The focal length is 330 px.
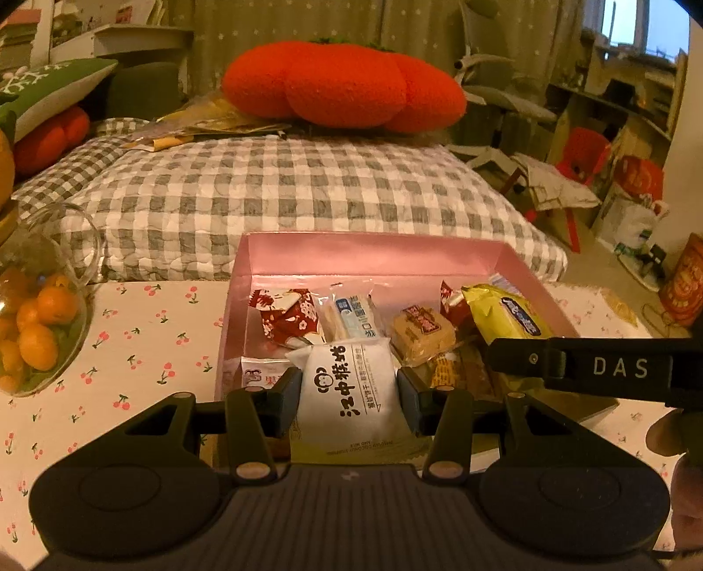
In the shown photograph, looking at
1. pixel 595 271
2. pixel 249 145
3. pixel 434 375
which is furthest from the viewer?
pixel 595 271

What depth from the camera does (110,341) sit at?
21.3 centimetres

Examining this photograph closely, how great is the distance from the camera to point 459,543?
39 mm

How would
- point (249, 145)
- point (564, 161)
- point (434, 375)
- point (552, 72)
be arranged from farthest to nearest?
1. point (552, 72)
2. point (564, 161)
3. point (249, 145)
4. point (434, 375)

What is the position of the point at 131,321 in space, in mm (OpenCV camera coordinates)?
(-181, 20, 230)

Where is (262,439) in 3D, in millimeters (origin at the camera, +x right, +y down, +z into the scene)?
(-21, 34, 72)

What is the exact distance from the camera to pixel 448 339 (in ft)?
0.694

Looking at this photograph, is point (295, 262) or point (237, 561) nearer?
point (237, 561)

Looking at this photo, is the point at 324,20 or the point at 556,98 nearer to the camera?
the point at 324,20

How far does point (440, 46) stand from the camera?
140.0 cm

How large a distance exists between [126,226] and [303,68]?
25.6 cm

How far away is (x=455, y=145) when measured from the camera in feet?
5.800

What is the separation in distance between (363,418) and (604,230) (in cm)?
173.9

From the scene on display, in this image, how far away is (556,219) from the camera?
1.318 m

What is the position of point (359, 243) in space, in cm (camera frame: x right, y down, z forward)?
(0.9, -4.7, 28.1)

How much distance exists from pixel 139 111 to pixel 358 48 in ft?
1.646

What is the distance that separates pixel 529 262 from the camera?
13.13 inches

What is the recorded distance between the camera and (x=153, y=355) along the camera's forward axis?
21.2cm

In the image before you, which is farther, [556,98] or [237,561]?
[556,98]

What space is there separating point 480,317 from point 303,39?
6.137 feet

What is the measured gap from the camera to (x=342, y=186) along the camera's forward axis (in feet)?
0.975

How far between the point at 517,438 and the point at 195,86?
2.119 metres

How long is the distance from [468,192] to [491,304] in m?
0.192
